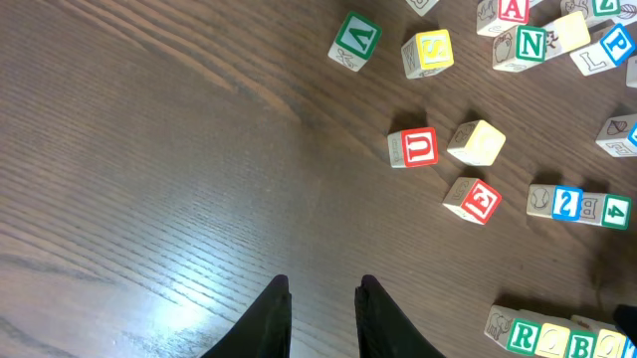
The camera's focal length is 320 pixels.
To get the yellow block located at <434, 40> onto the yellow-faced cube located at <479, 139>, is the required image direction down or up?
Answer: down
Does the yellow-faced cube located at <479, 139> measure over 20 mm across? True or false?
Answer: true
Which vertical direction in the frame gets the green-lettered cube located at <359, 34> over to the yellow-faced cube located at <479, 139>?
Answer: down
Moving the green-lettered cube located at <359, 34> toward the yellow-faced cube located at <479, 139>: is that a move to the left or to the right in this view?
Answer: right
